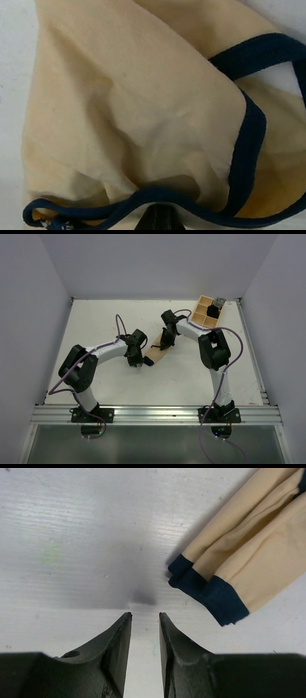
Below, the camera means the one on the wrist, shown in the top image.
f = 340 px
Query: How far from the camera would you say the bunched underwear at 133,97 is?
a) 86.8 centimetres
b) 11.0 centimetres
c) 43.5 centimetres
d) 21.9 centimetres
Result: b
Query: Compare the depth of pixel 63,41 and pixel 90,214. Which is farther?
a) pixel 63,41
b) pixel 90,214
Result: b
Query: Which has the larger depth value, pixel 198,78 or pixel 62,131?
a) pixel 62,131
b) pixel 198,78
Result: a
Query: how far away is pixel 136,182 from the camera in this shot
a) 57.0 centimetres
b) 119.2 centimetres
c) 27.3 centimetres
d) 13.1 centimetres
Result: d
Query: Depth estimate for pixel 67,109, please.
a) 12.0 centimetres
b) 17.4 centimetres
Result: a
Query: What's the depth of pixel 195,151 in this frame?
a) 5.7 centimetres
b) 11.6 centimetres
c) 23.8 centimetres
d) 48.9 centimetres
Result: b
Query: If you stretched a string from the bunched underwear at 133,97 straight to pixel 195,151, how long would it be?
a) 7.9 centimetres
b) 1.7 centimetres
c) 4.7 centimetres
d) 2.8 centimetres
Result: d
